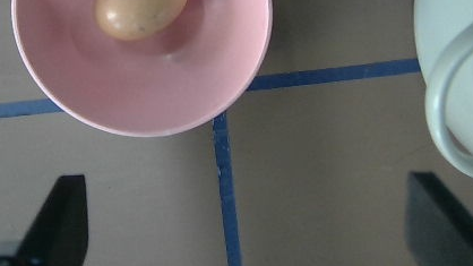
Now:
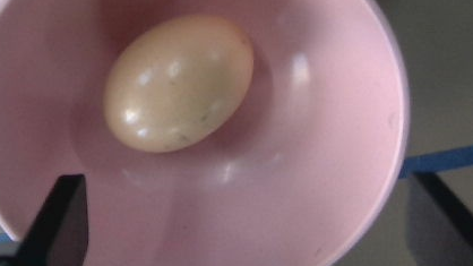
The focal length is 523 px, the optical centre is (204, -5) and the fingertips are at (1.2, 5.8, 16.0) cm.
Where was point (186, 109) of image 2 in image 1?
[144, 12]
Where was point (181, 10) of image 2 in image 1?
out of view
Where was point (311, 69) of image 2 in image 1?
[225, 2]
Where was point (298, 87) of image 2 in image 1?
[217, 13]
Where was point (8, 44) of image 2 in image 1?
out of view
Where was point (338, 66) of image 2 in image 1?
out of view
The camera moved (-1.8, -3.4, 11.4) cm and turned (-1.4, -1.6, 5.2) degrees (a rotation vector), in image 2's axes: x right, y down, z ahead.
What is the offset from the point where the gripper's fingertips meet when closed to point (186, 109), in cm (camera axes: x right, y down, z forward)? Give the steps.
Same point in image 1: (144, 12)
Lens distortion: small
With the camera's turn undone = (144, 12) rotated by (1.4, 1.6, -5.2) degrees = (160, 4)
Parallax in y = 4 - 109 = -105 px
Pixels from centre = 4 - (-5) = 9 px
Depth = (focal length * move down - pixels from centre * move ahead) / parallax = (523 * (-3.4) - 9 * 11.4) / (-105) = (-1778.2 - 102.6) / (-105) = -1880.8 / (-105) = 17.9 cm
Right of the camera = (x - centre x) * depth / focal length = (186 - 204) * 17.9 / 523 = -0.6 cm
Down from the camera = (y - centre y) * depth / focal length = (109 - (-5)) * 17.9 / 523 = 3.9 cm
Offset = (right, down, depth) - fingertips = (-0.6, 3.9, 17.9) - (1.2, 5.8, 16.0) = (-1.8, -1.9, 1.9) cm
Would closing now pinch that exact spot? no
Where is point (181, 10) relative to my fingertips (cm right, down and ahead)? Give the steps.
Same point in image 1: out of view, so can't triangulate
Depth by eye ≈ 19.9 cm
Right of the camera = (x - centre x) * depth / focal length = (181 - 204) * 19.9 / 523 = -0.9 cm
Down from the camera = (y - centre y) * depth / focal length = (10 - (-5)) * 19.9 / 523 = 0.6 cm
Offset = (right, down, depth) - fingertips = (-0.9, 0.6, 19.9) - (1.2, 5.8, 16.0) = (-2.1, -5.2, 3.9) cm
Would closing now pinch that exact spot? no
